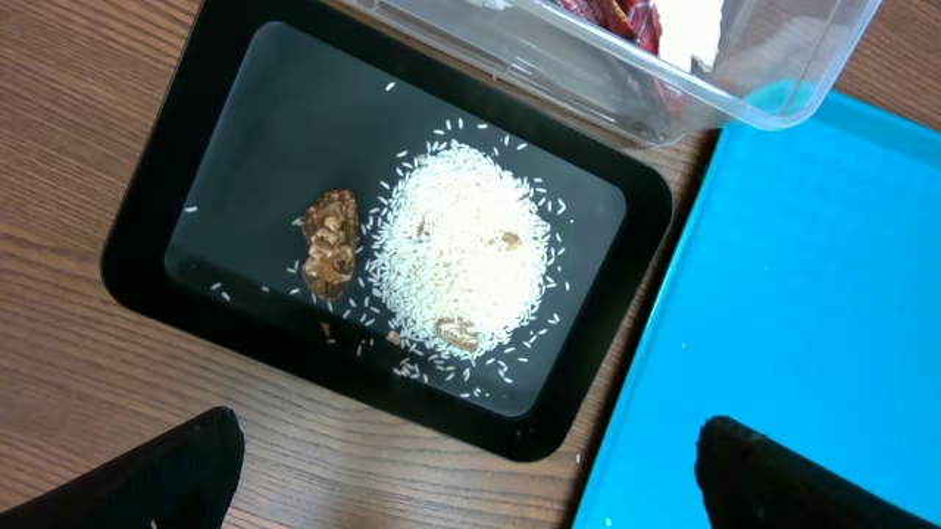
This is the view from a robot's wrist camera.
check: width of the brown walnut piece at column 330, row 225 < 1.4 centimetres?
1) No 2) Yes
1
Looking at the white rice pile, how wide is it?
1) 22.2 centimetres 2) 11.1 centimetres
2
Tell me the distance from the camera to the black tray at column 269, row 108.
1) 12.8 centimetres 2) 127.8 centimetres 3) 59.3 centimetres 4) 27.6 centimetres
4
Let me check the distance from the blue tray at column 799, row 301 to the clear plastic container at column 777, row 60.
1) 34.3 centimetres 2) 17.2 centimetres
2
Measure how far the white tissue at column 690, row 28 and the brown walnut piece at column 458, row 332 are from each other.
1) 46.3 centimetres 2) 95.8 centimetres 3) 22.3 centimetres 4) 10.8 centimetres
3
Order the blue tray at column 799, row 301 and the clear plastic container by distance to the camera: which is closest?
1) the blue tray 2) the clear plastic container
2
